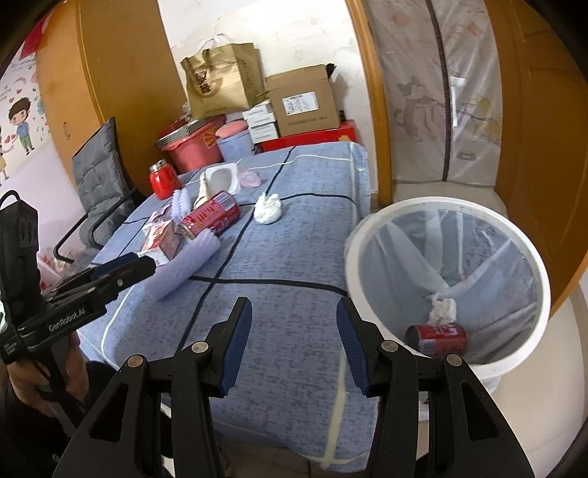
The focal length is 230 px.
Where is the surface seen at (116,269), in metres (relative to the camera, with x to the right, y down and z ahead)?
(-0.139, 0.018, 0.138)

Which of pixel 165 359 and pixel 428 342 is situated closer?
pixel 165 359

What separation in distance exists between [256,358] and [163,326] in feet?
0.404

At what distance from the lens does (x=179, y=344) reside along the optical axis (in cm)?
19.0

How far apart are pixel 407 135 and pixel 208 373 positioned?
1.394 meters

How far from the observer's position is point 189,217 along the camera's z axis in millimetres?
293

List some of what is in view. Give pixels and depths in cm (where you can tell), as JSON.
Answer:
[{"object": "white bin", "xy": [533, 265]}, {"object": "tissue wad", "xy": [443, 311], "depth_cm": 27.0}]

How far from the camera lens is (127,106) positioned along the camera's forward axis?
65.0 centimetres

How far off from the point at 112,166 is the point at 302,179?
0.661 meters

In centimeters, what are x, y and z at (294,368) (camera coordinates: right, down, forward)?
(0.2, 9.4, 15.8)

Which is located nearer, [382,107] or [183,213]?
[183,213]

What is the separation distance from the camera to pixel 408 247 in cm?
29.5

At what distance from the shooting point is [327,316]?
0.616 feet

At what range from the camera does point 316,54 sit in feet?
2.312

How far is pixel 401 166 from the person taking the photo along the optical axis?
1.213 metres

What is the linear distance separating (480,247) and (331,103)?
73.6cm

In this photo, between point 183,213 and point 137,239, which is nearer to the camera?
point 183,213

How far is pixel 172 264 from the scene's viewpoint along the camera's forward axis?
247 millimetres
